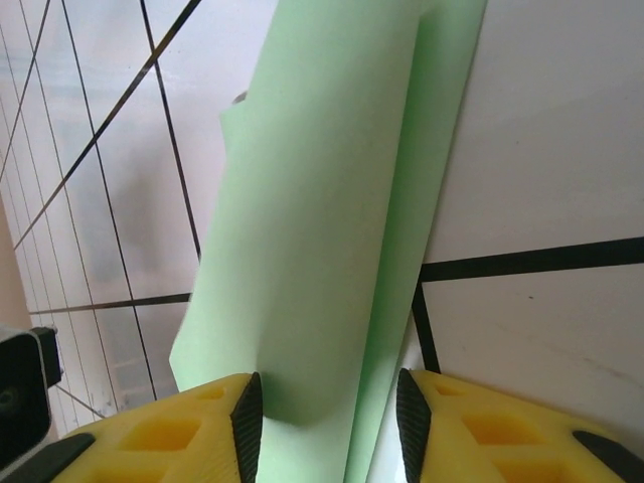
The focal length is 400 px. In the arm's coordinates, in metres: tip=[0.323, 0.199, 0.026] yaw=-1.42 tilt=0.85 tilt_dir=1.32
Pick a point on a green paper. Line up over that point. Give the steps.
Green paper: at (450, 22)
Where the gripper would land: (364, 374)
Error right in the picture ≈ 0.021 m
Error up in the picture ≈ 0.078 m
Picture right, in the arm's axes = (cos(yaw), sin(yaw)) = (cos(-1.42), sin(-1.42)) = (0.150, -0.989)
Picture up, in the arm's axes = (-sin(yaw), cos(yaw)) = (0.989, 0.150)
Move = error right × picture right + error up × picture up = 0.021 × (0.150, -0.989) + 0.078 × (0.989, 0.150) = (0.080, -0.009) m
Target = tip + move = (0.323, 0.199) + (0.080, -0.009) = (0.403, 0.190) m
Distance to move = √(0.080² + (-0.009)²) = 0.081 m
Lined up to begin with (within 0.02 m)? 0.081 ≥ 0.02, so no
